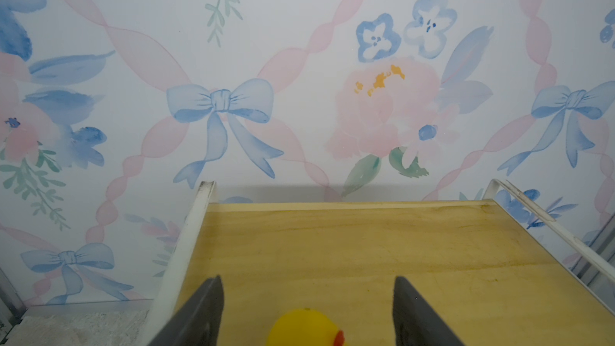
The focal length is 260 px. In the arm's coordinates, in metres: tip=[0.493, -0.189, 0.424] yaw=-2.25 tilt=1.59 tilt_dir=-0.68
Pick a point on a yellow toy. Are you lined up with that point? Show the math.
Yellow toy: pixel (306, 339)
Where the gripper would land, going straight down: (301, 336)
Gap right in the picture ≈ 0.002 m
Gap up in the picture ≈ -0.001 m
Picture right, in the arm's axes = (cos(yaw), sin(yaw)) = (cos(-2.25), sin(-2.25)) = (-0.628, -0.778)
Picture up, in the arm's axes = (-sin(yaw), cos(yaw)) = (0.778, -0.628)
Move = gap right · picture right + gap up · picture up = 0.002 · (-0.628, -0.778) + (-0.001) · (0.778, -0.628) = (-0.002, -0.001) m
Target = tip + move = (0.493, -0.189) + (-0.002, -0.001) = (0.491, -0.190) m
Length of the move = √((-0.002)² + (-0.001)²) = 0.002 m
Lined up (within 0.02 m)? 0.002 < 0.02, so yes
